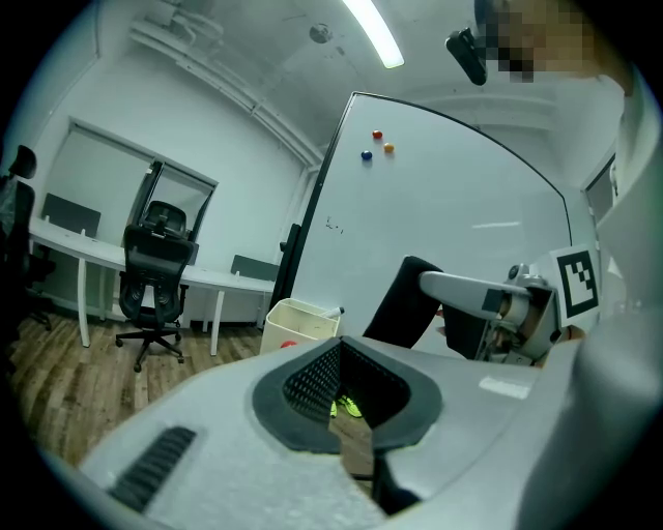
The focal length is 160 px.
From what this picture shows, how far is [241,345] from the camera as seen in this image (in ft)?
5.275

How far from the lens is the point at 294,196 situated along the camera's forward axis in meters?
2.429

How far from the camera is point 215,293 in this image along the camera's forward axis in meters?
1.645

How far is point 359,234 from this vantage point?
13.62 inches

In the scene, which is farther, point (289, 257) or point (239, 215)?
point (239, 215)

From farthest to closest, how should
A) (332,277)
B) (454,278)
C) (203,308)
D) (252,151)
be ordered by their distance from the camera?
(252,151)
(203,308)
(332,277)
(454,278)

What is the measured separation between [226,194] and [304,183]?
128.0 centimetres

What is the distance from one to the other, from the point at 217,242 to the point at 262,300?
107.6cm

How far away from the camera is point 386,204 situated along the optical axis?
0.348m

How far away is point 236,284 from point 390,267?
155.7 cm

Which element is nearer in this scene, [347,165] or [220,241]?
[347,165]

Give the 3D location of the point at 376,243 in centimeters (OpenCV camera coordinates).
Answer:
(9.4, -4.3, 34.0)

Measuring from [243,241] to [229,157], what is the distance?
113.3 cm

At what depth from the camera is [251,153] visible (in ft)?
5.756

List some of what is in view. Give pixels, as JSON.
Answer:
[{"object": "yellow-green shoe", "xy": [350, 406]}, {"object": "office chair", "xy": [153, 274]}]

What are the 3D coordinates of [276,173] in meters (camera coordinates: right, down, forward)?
(-0.887, -1.372, 2.125)

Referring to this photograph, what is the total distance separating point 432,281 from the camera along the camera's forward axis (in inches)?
5.25

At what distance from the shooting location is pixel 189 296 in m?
1.405
